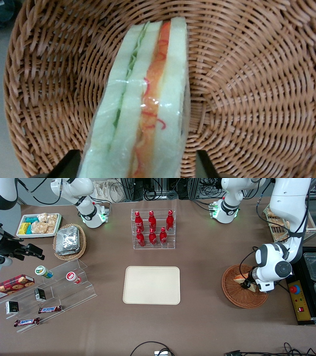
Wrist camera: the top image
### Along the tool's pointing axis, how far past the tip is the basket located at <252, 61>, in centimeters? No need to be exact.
2cm.

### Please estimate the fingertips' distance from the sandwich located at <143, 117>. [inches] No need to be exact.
2in.

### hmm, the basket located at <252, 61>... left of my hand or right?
Right.

